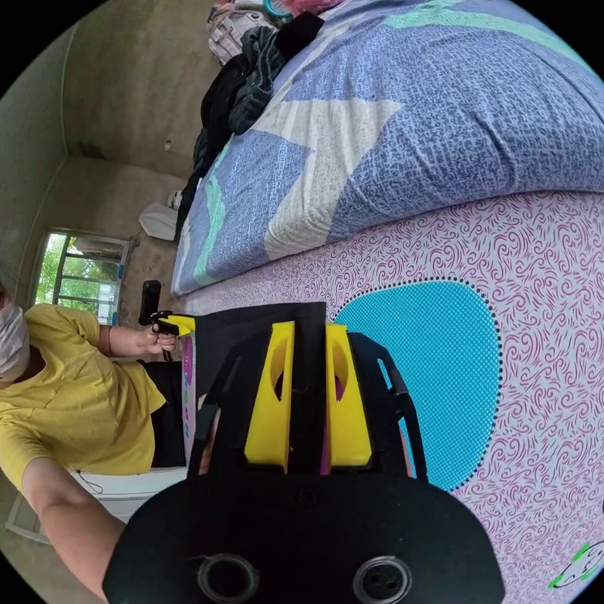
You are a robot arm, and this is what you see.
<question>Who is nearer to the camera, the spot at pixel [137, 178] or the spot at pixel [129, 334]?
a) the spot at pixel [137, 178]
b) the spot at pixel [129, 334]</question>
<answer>b</answer>
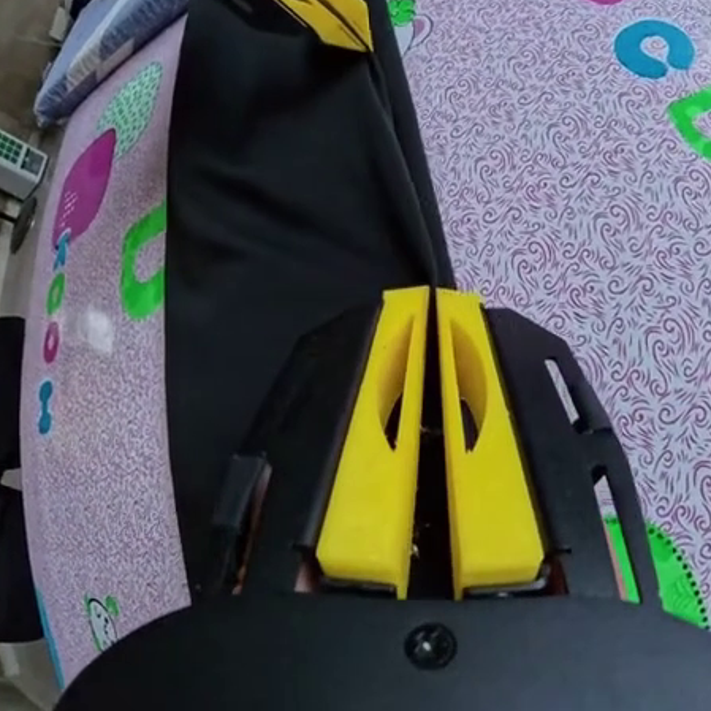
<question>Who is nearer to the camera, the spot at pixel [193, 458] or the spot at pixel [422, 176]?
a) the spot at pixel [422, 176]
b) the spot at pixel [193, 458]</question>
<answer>a</answer>
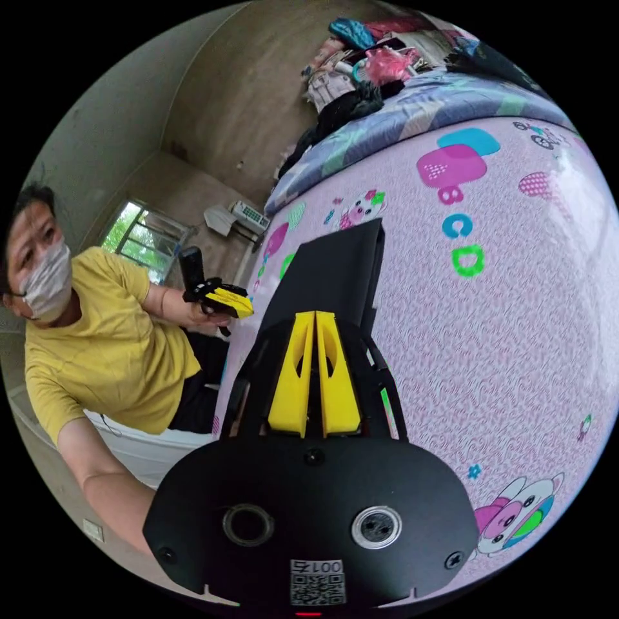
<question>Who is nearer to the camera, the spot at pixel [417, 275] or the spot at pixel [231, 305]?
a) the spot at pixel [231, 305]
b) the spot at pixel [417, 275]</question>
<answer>b</answer>
